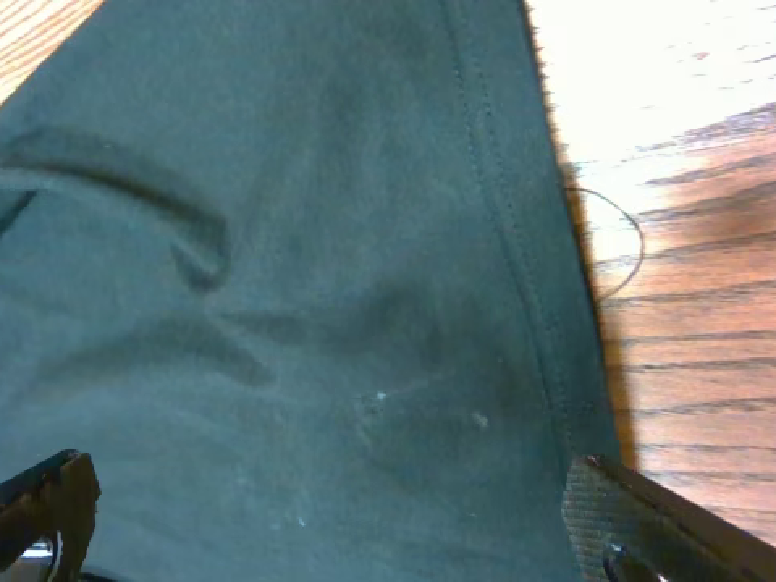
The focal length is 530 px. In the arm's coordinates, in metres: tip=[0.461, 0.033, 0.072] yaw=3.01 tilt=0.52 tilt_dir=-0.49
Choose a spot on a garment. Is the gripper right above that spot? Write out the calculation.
Garment: at (225, 282)
Going straight down, the gripper lands at: (451, 346)
Error right in the picture ≈ -0.090 m
Error up in the picture ≈ 0.009 m
Picture right, in the arm's axes = (cos(yaw), sin(yaw)) = (cos(3.01), sin(3.01)) = (-0.991, 0.131)
Picture up, in the arm's axes = (-sin(yaw), cos(yaw)) = (-0.131, -0.991)
Move = error right × picture right + error up × picture up = -0.090 × (-0.991, 0.131) + 0.009 × (-0.131, -0.991) = (0.088, -0.021) m
New position = tip + move = (0.461, 0.033) + (0.088, -0.021) = (0.549, 0.012) m
Distance to move = √(0.088² + (-0.021)²) = 0.090 m
Lined up (within 0.02 m)? 0.090 ≥ 0.02, so no
